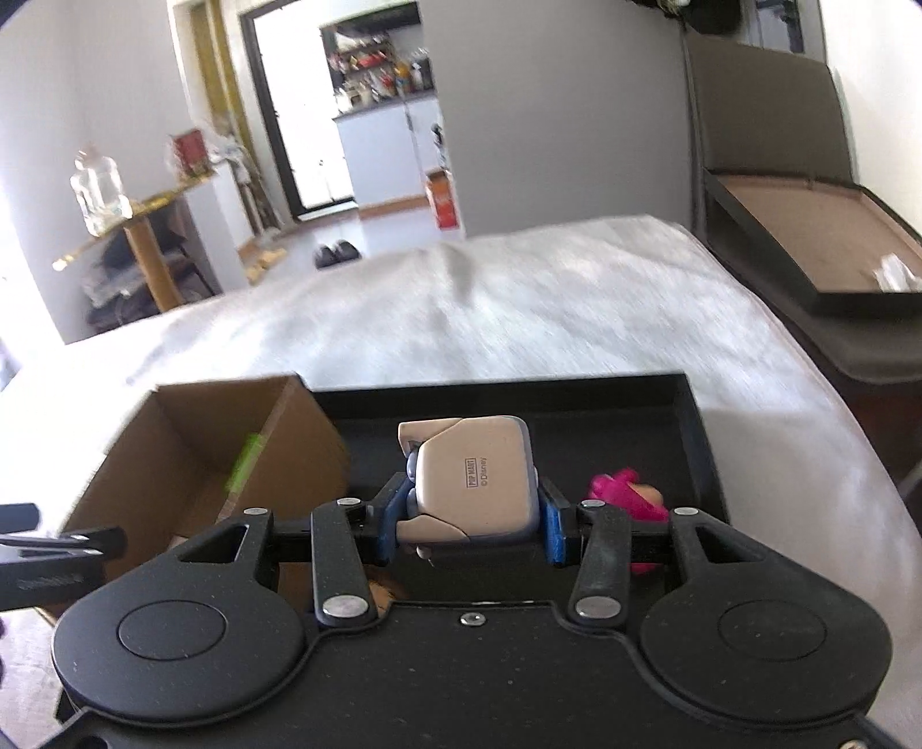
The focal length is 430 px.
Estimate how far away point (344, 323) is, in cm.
50.0
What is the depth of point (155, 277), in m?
0.895
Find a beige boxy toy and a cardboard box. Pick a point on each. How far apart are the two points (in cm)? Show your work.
Beige boxy toy: pixel (472, 469), depth ≈ 11.0 cm
Cardboard box: pixel (158, 484), depth ≈ 24.3 cm
Offset in the image plane ≈ 23.3 cm
Depth offset = 24.3 − 11.0 = 13.3 cm
Straight-line distance = √(offset in the image plane² + depth offset²) = √(23.3² + 13.3²) = 26.8 cm
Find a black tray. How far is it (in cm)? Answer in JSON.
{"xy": [587, 427], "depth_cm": 28.1}
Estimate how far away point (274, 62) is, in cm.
221.6
